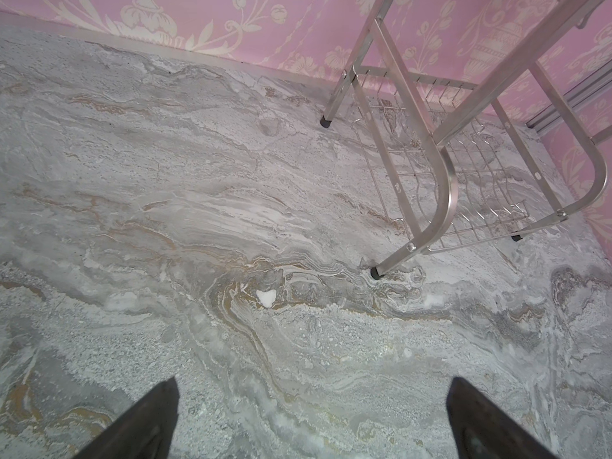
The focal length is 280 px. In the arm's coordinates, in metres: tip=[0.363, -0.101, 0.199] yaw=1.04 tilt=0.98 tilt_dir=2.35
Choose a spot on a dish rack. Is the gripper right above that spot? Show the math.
Dish rack: pixel (435, 147)
Spot straight below the gripper: (235, 389)
Gap right in the picture ~ 0.133 m
Gap up in the picture ~ 0.178 m
Picture right, in the arm's axes = (cos(yaw), sin(yaw)) = (cos(1.04), sin(1.04)) = (0.506, 0.862)
Picture up, in the arm's axes = (-sin(yaw), cos(yaw)) = (-0.862, 0.506)
Move = gap right * picture right + gap up * picture up = 0.133 * (0.506, 0.862) + 0.178 * (-0.862, 0.506) = (-0.086, 0.205) m
New position = tip + move = (0.363, -0.101) + (-0.086, 0.205) = (0.277, 0.104) m
Length of the move = sqrt((-0.086)**2 + 0.205**2) = 0.222 m
Lined up (within 0.02 m)? 0.222 >= 0.02, so no
